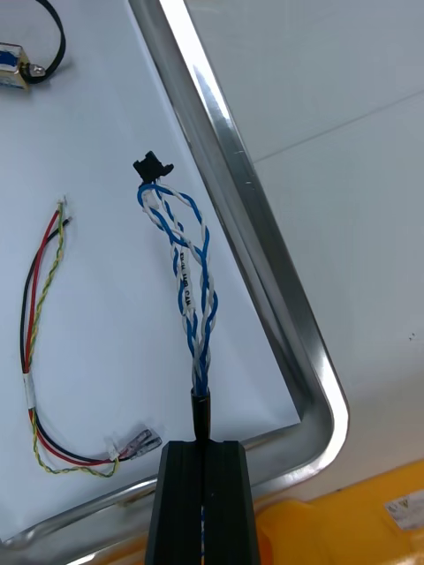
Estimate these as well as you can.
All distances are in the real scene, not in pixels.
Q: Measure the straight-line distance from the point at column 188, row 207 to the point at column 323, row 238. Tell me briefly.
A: Just about 8.3 cm.
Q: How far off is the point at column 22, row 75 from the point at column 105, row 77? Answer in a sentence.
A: My estimate is 4.1 cm.
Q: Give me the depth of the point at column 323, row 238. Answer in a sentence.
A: It's about 21.0 cm away.
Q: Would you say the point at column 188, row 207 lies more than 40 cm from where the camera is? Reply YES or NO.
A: NO
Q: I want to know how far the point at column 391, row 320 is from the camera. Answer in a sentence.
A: I'd estimate 22.2 cm.
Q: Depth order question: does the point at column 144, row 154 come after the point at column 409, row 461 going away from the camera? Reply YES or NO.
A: NO
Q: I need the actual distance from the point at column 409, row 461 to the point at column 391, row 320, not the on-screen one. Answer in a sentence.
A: It comes to 10.6 cm.
